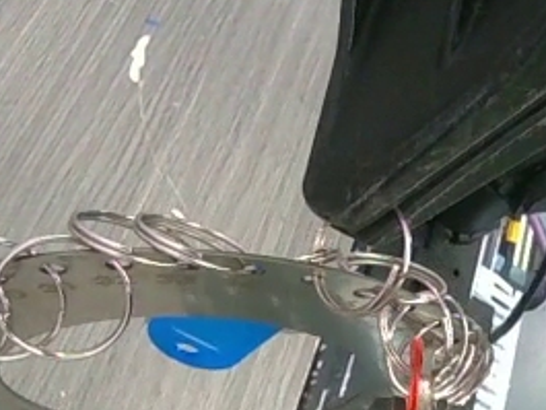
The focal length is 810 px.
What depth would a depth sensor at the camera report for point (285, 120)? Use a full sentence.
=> Looking through the camera, point (285, 120) is about 49.9cm away.
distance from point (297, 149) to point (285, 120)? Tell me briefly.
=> Straight-line distance, point (297, 149) to point (285, 120): 1.9cm.
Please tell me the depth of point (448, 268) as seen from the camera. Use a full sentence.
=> Point (448, 268) appears at a camera distance of 49.9cm.
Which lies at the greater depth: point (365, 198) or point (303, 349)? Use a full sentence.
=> Of point (365, 198) and point (303, 349), the camera is farther from point (303, 349).
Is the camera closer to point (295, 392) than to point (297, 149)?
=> yep
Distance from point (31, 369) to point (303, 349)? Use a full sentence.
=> From point (303, 349) to point (31, 369) it is 13.8cm.
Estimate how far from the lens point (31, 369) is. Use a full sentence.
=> In this image, the depth of point (31, 369) is roughly 37.3cm.
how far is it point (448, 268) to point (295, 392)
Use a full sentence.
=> Point (448, 268) and point (295, 392) are 13.8cm apart.
